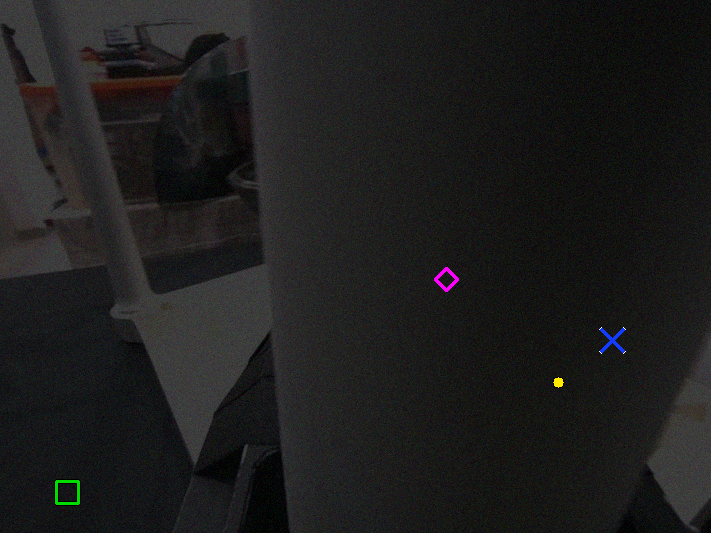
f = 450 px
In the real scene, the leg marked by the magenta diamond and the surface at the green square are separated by 17 inches, point to point.
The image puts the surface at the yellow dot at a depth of 2 inches.
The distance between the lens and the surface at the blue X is 2 inches.
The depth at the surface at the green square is 14 inches.
